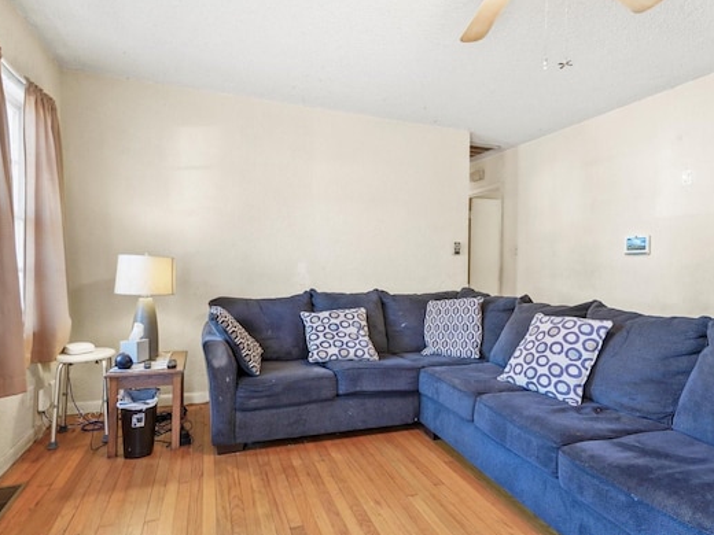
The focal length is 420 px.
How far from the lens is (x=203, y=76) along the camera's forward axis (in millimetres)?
3215

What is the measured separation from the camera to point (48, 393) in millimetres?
2846

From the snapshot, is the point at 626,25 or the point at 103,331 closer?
the point at 626,25

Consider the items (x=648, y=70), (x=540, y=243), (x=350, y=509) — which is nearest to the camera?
(x=350, y=509)

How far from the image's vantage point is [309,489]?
2139 millimetres

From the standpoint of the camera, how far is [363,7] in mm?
2300

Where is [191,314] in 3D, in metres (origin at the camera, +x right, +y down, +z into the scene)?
(-1.35, 0.39, 3.48)

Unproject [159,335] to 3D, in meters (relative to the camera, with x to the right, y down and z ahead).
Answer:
(-1.57, 0.54, 3.42)

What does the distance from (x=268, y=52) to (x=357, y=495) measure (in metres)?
2.72

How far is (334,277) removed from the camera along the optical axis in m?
3.91

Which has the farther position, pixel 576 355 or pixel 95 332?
pixel 95 332

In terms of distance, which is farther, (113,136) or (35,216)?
(113,136)

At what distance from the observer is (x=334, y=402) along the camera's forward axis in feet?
8.99

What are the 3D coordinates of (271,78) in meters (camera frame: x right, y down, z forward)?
(-0.65, -1.43, 3.23)

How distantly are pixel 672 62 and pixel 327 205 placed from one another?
9.06 ft

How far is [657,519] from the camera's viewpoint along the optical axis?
127 centimetres

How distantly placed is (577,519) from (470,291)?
85.3 inches

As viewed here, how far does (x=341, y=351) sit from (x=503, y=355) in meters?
1.10

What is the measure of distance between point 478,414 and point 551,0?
2217 millimetres

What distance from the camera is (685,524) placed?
1190mm

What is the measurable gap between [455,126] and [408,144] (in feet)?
1.82

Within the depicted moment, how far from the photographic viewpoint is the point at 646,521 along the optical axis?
1.30 metres

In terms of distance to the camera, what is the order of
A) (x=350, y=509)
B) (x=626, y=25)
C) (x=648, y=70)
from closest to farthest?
(x=350, y=509) < (x=626, y=25) < (x=648, y=70)
